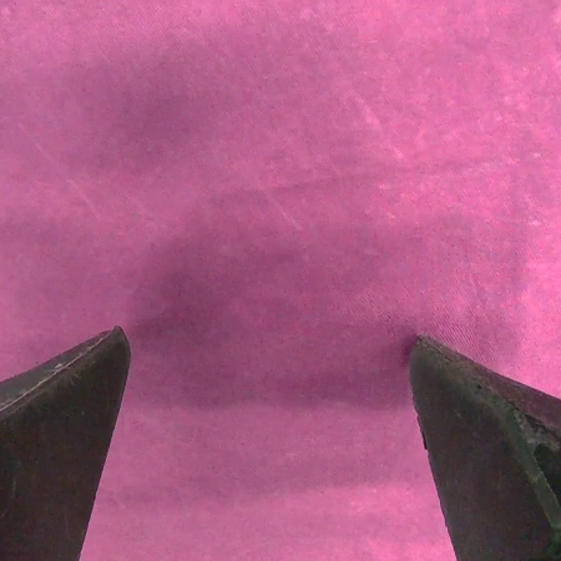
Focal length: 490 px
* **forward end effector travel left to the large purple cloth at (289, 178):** 1.1 in
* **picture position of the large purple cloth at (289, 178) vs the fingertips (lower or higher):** higher
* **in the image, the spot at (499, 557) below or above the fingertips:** below
